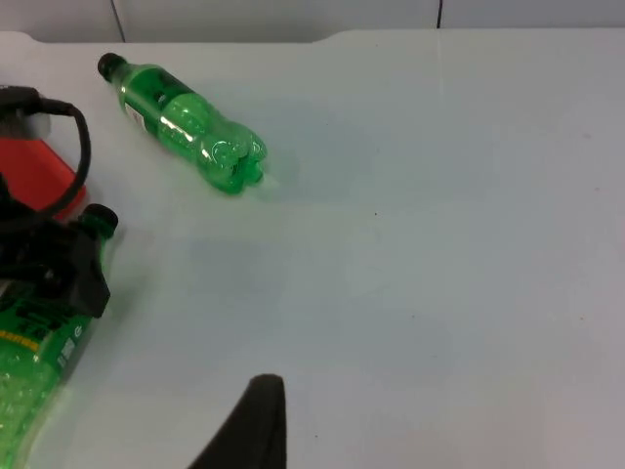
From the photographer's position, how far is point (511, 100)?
626 millimetres

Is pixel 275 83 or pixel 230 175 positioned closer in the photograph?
pixel 230 175

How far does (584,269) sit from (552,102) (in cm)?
22.1

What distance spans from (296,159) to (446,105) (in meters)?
0.174

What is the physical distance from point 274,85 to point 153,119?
16.1 cm

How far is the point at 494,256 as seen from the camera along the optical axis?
0.494m

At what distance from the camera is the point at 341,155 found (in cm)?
58.4

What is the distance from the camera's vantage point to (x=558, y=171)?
21.84 inches

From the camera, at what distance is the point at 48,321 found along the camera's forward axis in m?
0.418

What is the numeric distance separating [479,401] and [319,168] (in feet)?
0.876

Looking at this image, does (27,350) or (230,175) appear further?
(230,175)

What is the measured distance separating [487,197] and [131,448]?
0.359 meters

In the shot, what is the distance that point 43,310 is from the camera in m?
0.420

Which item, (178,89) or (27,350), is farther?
(178,89)

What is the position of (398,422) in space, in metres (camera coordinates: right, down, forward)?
(0.059, 0.116, 0.406)

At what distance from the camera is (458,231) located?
0.514m

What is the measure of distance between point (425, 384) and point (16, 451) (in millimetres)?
280

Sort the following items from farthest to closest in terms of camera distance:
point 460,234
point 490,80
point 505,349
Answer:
point 490,80
point 460,234
point 505,349

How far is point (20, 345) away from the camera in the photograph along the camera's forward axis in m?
0.403

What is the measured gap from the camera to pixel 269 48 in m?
0.712

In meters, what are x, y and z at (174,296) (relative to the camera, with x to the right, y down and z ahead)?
(-0.111, 0.037, 0.483)

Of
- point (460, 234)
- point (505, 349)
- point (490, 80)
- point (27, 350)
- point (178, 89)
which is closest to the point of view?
point (27, 350)

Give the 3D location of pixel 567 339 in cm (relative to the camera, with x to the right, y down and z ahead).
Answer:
(18.8, 6.5, 44.1)
